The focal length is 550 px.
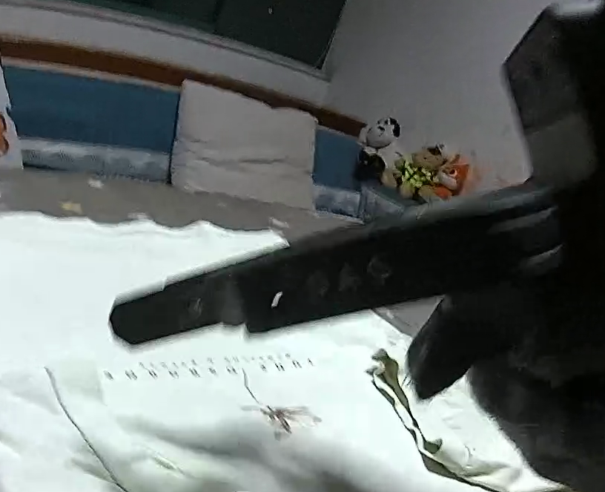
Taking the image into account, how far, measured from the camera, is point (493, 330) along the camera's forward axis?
0.544 feet

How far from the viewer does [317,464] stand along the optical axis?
270 mm

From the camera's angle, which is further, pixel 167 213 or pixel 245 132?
pixel 245 132

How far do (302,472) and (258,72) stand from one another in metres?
2.87

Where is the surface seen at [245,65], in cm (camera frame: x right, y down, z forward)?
(-28.6, -98.0, 285.8)

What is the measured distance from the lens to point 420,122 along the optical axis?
100.30 inches

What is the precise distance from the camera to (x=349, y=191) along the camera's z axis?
2.52 meters

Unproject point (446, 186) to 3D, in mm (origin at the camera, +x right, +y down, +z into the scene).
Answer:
(612, -270, 2313)

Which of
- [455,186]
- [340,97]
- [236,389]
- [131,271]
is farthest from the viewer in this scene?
[340,97]

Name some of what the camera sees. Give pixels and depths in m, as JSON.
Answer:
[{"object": "pale cream shirt", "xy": [25, 297], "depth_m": 0.337}]

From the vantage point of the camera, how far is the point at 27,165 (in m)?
1.76

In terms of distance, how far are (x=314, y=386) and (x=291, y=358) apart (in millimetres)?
38

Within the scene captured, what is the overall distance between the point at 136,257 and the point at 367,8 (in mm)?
2920

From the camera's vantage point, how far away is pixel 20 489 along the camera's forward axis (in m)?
0.17

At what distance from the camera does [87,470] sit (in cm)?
19.8

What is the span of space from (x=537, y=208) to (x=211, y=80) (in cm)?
267.3

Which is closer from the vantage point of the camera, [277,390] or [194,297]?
[194,297]

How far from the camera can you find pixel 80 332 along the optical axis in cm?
31.8
